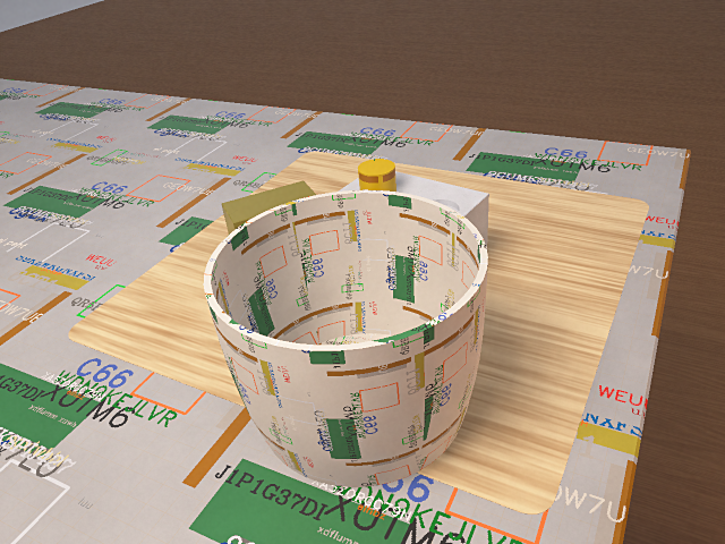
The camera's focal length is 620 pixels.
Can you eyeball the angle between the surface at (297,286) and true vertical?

5 degrees.

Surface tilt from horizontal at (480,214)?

90 degrees.

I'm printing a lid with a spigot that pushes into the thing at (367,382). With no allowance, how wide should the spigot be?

150 millimetres.

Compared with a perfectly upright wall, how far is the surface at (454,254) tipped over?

1 degree.

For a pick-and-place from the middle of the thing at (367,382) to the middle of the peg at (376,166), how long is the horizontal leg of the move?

177 millimetres.

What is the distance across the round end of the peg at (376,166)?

31 millimetres.

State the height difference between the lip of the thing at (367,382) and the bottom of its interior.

113 millimetres.

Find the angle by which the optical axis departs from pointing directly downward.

55 degrees.

